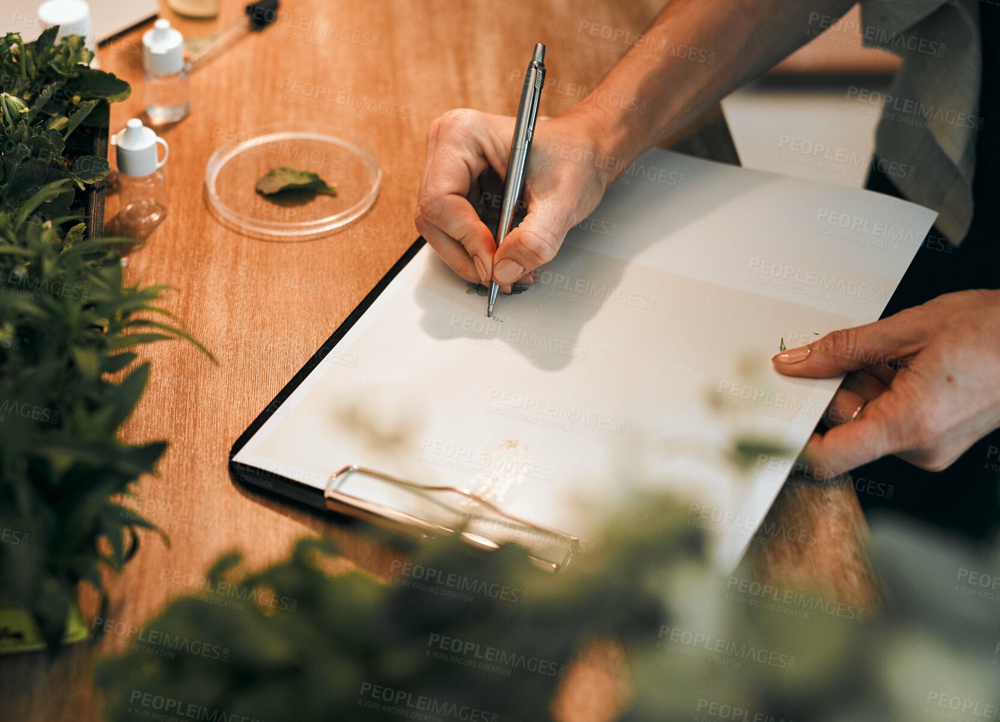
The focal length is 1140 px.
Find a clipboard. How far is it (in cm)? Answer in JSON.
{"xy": [565, 350], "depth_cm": 52.9}
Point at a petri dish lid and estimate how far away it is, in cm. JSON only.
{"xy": [291, 206], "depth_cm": 60.1}
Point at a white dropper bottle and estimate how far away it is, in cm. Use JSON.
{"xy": [140, 178], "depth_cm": 58.5}
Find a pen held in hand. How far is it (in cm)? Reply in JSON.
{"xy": [520, 153], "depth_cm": 54.9}
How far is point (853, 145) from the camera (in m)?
0.745
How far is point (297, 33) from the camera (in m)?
0.708
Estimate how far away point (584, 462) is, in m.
0.486
